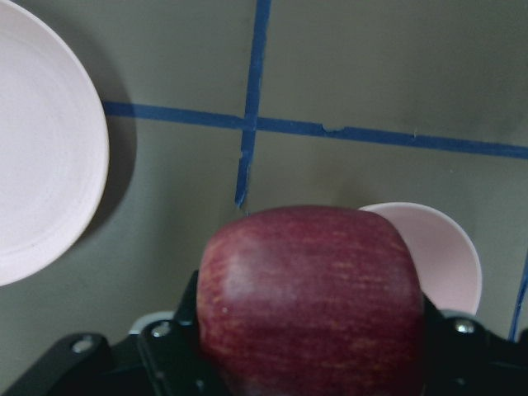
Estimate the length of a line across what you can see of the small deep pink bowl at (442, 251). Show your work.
Real span ≈ 9.3 cm
Edge pixels: (399, 202), (478, 306)
Span in the image = √((478 − 399)² + (306 − 202)²) = 131 px
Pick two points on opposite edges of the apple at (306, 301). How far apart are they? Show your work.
Real span ≈ 6.8 cm
Edge pixels: (197, 301), (422, 301)
Span in the image = 422 − 197 = 225 px
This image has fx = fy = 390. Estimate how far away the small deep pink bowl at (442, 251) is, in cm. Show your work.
Distance from the camera = focal length × real span / span in the image = 390 × 9.3 / 131 = 27.7 cm
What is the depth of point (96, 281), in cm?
29.1
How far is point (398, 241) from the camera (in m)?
0.13
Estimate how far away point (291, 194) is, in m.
0.29
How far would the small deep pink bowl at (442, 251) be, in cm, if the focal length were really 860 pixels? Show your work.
Distance from the camera = focal length × real span / span in the image = 860 × 9.3 / 131 = 61.1 cm
